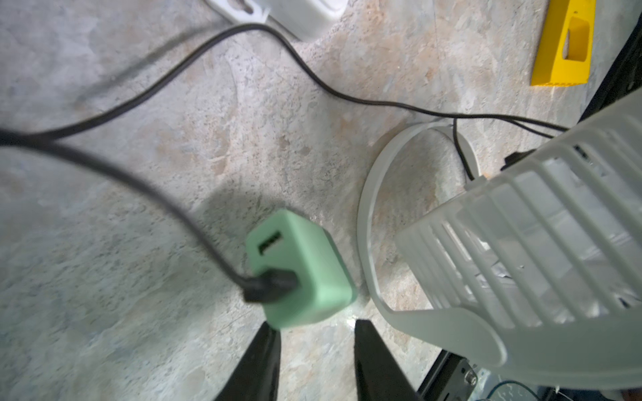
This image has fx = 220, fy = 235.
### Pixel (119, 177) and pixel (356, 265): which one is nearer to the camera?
pixel (119, 177)

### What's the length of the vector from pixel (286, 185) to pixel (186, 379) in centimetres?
10.5

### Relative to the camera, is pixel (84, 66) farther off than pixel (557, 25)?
No

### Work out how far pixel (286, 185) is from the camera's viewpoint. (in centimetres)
12.0

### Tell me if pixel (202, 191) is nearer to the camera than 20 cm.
Yes

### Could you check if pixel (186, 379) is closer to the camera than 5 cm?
No

